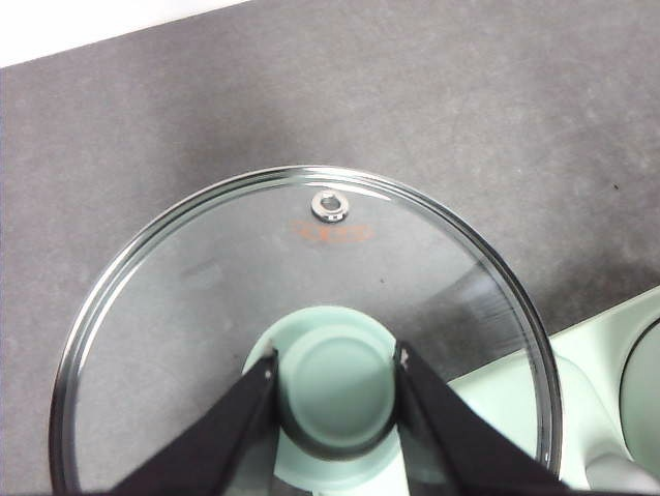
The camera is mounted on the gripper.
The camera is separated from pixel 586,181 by 40cm.
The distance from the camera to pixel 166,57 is 41cm.
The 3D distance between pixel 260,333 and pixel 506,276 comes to 22cm.
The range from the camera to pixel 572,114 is 42cm.
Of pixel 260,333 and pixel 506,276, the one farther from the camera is pixel 260,333.
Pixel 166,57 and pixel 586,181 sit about 38cm from each other.
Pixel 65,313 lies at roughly 34cm from the camera.
